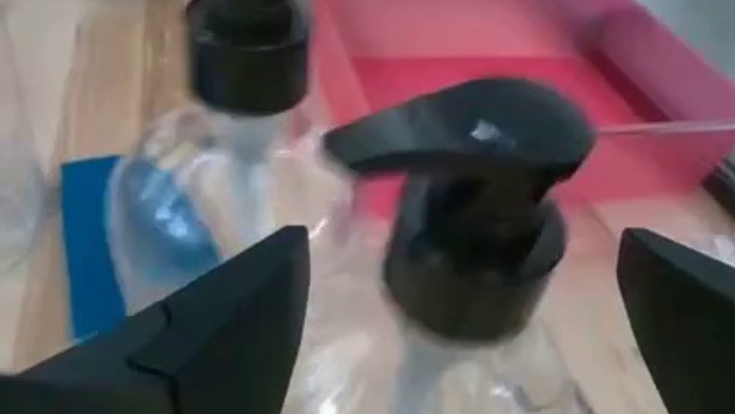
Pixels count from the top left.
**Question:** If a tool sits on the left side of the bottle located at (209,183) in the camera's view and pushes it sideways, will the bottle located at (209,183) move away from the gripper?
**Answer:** no

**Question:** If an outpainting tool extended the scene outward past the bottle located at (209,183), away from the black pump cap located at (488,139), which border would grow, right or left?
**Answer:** left

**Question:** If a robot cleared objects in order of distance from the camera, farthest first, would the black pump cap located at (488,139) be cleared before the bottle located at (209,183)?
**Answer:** no

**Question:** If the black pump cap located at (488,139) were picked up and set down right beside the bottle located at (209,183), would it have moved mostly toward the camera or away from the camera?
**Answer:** away from the camera

